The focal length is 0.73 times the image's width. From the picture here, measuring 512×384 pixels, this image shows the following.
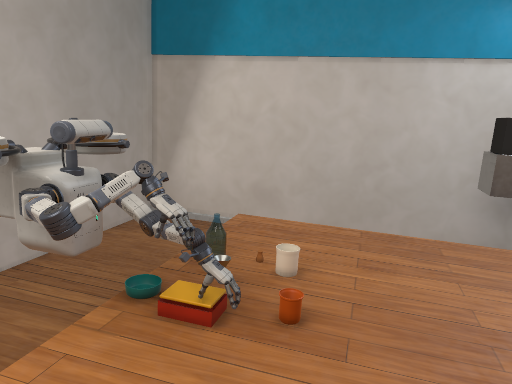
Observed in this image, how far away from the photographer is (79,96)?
4.06 metres

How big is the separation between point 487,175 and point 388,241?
1.65 m

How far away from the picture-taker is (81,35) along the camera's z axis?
3.99 m

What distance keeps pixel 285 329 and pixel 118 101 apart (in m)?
4.17

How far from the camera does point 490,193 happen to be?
3.17 m

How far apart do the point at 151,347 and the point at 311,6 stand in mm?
4432

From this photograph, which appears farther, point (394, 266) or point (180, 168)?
point (180, 168)

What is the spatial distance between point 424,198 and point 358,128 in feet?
3.78

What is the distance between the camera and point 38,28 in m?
3.48

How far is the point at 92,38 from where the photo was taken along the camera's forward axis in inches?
163.19

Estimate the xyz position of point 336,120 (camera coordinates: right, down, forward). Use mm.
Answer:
(995, -884, 4691)

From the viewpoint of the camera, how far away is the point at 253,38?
15.709 ft

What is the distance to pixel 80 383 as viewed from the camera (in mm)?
961

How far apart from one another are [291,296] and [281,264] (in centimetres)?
33.6

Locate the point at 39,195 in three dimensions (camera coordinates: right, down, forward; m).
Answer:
(-0.654, 0.011, 1.146)

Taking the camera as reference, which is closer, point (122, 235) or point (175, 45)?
point (122, 235)

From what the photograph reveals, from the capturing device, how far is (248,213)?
17.203 feet

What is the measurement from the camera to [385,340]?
1232mm

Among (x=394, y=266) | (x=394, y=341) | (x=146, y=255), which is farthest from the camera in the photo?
(x=146, y=255)

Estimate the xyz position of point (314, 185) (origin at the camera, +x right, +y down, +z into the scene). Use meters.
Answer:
(0.757, -0.084, 4.908)

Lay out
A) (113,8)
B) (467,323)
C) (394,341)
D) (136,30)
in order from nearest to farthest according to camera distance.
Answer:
(394,341), (467,323), (113,8), (136,30)

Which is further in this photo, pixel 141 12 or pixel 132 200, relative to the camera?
pixel 141 12

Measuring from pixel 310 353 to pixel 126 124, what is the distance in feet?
14.37
